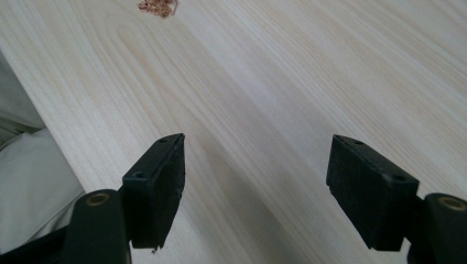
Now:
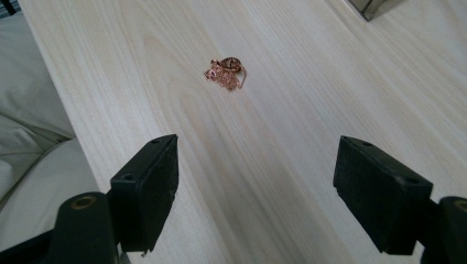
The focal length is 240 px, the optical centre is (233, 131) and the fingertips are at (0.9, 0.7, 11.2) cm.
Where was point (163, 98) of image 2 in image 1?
[100, 31]
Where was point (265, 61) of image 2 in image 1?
out of view
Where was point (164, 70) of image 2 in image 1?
[100, 7]
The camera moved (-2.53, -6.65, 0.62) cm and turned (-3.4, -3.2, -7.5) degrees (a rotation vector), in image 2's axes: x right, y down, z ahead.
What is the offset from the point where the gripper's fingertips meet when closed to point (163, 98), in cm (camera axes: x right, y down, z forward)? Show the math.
Match in image 1: (100, 31)
Lens distortion: small
Without the rotation = (100, 31) rotated by (3.4, 3.2, 7.5) degrees = (128, 1)
Shift in y = 1 - 98 = -97 px
Pixels from centre = 1 - 131 = -130 px
Depth = (focal length * move down - pixels from centre * move ahead) / shift = (240 * (-6.65) - (-130) * 0.62) / (-97) = (-1596 - (-80.6)) / (-97) = -1515.4 / (-97) = 15.6 cm
Right of the camera = (x - centre x) * depth / focal length = (163 - 233) * 15.6 / 240 = -4.5 cm
Down from the camera = (y - centre y) * depth / focal length = (98 - 131) * 15.6 / 240 = -2.1 cm
Offset = (right, down, depth) - fingertips = (-4.5, -2.1, 15.6) - (0.9, 0.7, 11.2) = (-5.4, -2.8, 4.4) cm
Between the fingers? no
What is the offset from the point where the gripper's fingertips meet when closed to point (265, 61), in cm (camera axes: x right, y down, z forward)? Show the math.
Match in image 1: out of view, so can't triangulate
Depth: about 15.8 cm
Right of the camera = (x - centre x) * depth / focal length = (265 - 233) * 15.8 / 240 = 2.1 cm
Down from the camera = (y - centre y) * depth / focal length = (61 - 131) * 15.8 / 240 = -4.6 cm
Offset = (right, down, depth) - fingertips = (2.1, -4.6, 15.8) - (0.9, 0.7, 11.2) = (1.2, -5.3, 4.6) cm
Between the fingers? no
